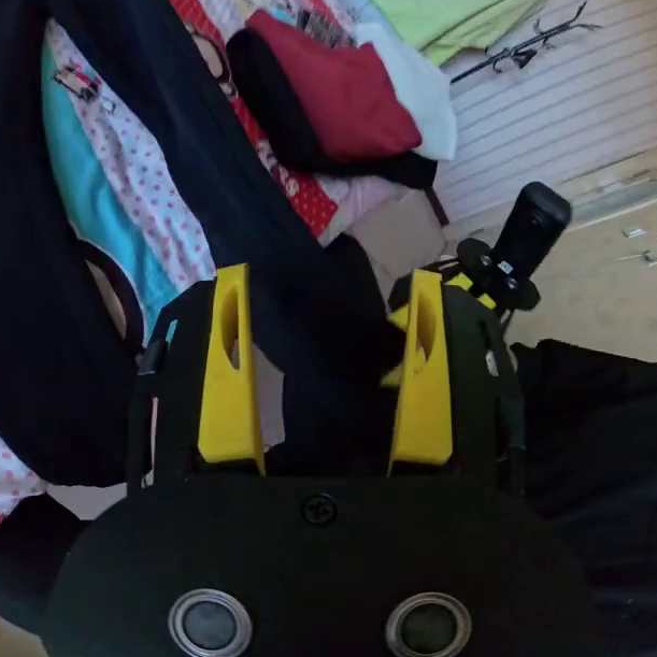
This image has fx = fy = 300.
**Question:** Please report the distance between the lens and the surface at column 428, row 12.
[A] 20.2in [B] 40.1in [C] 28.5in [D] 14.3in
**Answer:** [B] 40.1in

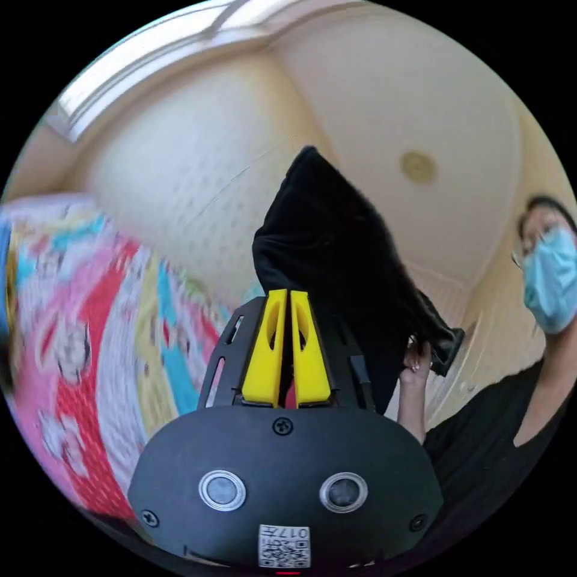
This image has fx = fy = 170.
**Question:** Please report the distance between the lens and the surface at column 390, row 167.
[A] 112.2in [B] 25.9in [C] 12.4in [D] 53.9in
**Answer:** [D] 53.9in

